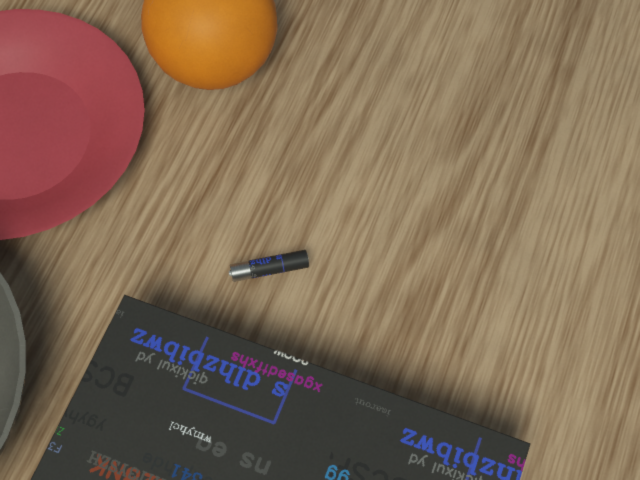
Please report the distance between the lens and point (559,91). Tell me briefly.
I'd estimate 658mm.

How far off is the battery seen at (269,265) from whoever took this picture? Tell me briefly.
Roughly 594mm.

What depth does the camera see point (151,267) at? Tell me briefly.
Looks like 604mm.

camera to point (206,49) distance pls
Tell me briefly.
I'd say 601mm.

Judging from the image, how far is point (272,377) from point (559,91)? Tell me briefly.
269mm

